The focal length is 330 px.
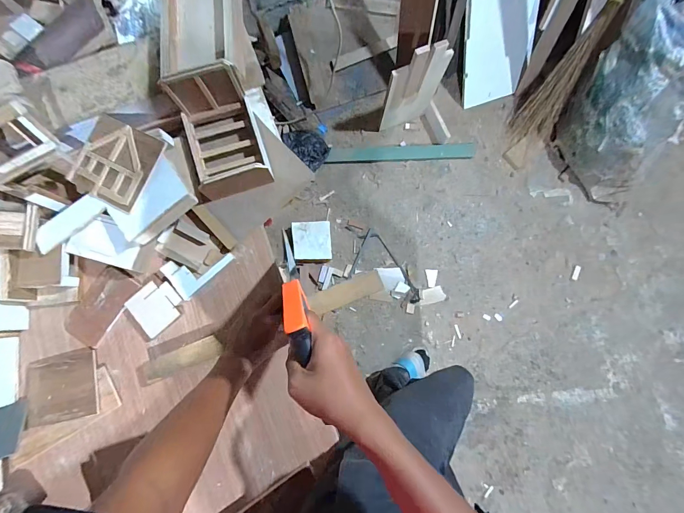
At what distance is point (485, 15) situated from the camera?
1271 mm

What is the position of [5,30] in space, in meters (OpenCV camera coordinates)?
(-0.668, -0.447, 0.651)

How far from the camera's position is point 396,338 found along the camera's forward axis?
1.320 m

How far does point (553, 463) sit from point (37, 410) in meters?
1.547

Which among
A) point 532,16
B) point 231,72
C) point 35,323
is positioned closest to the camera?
point 231,72

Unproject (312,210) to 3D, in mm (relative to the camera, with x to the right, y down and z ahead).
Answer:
(-125, -195, 1406)

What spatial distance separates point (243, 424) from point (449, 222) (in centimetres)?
113.9

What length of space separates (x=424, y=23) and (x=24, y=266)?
1353mm

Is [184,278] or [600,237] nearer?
[184,278]

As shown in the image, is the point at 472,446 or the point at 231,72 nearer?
the point at 231,72

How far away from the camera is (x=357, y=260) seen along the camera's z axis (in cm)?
136.8

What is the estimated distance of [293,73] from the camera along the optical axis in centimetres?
142.7

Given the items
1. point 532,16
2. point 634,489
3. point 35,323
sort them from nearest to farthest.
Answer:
point 35,323, point 634,489, point 532,16

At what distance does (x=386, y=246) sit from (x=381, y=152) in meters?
0.430

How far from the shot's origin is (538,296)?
136.9 cm

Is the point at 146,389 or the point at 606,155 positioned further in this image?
the point at 606,155

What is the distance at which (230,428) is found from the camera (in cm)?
55.6

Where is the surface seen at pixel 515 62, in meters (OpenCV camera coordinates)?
(0.767, -0.861, 1.457)

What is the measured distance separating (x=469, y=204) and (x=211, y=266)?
1172 mm

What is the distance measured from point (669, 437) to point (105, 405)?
181.4 centimetres

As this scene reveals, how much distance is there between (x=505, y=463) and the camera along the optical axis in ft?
4.039

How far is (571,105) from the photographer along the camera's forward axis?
142.6cm

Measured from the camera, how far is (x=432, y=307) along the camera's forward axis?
133.8 cm
